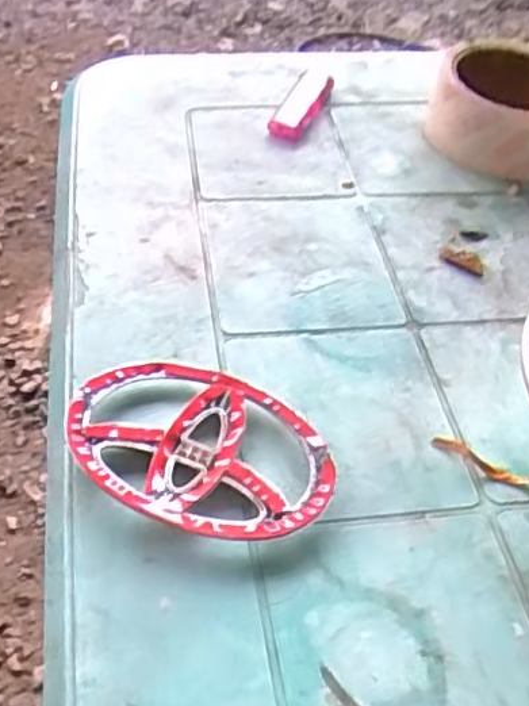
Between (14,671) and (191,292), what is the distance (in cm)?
72.9

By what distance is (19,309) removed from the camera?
4.329 feet

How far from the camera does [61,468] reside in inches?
12.90

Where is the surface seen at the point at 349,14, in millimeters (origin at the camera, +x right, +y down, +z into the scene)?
(287, -1146, 2589)

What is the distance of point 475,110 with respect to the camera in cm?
48.6

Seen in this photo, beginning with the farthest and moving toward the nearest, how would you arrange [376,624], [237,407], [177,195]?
1. [177,195]
2. [237,407]
3. [376,624]

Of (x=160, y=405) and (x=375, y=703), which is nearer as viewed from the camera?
(x=375, y=703)

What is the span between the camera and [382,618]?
0.974 ft

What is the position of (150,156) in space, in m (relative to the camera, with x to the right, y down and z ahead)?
(-0.071, -0.123, 0.472)

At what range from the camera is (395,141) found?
522 millimetres

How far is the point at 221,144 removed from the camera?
1.633 ft

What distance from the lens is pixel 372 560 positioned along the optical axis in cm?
31.2

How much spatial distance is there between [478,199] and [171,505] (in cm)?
29.4

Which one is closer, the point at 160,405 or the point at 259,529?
the point at 259,529

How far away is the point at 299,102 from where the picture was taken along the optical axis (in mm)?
525

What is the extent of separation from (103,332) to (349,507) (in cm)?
14.8

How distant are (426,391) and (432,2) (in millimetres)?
2649

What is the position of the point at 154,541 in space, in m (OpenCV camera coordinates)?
(-0.044, 0.076, 0.307)

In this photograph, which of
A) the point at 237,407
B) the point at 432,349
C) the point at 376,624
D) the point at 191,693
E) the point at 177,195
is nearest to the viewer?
the point at 191,693

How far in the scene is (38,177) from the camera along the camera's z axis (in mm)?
1593

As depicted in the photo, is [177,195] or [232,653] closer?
[232,653]

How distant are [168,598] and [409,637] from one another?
9.3 cm

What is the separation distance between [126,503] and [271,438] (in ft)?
0.244
